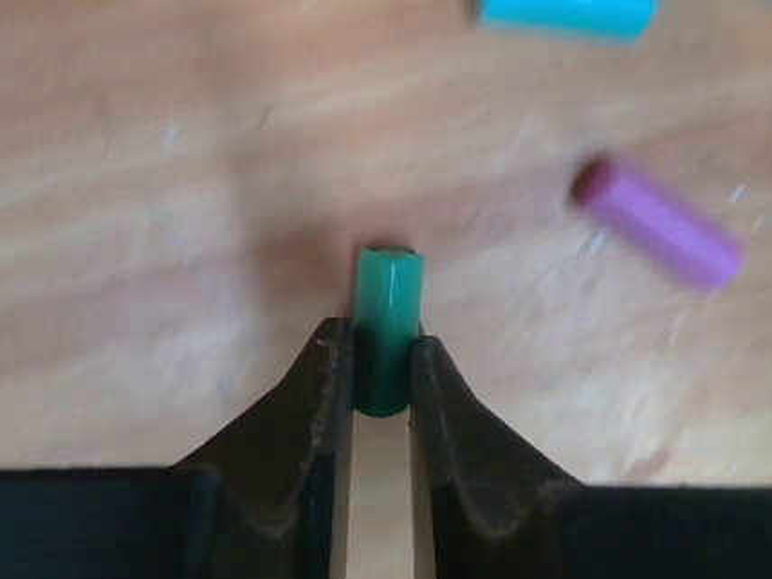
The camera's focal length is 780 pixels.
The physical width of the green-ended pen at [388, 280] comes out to 0.011 m.
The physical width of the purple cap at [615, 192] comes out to 0.011 m.
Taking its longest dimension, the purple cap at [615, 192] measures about 0.034 m.
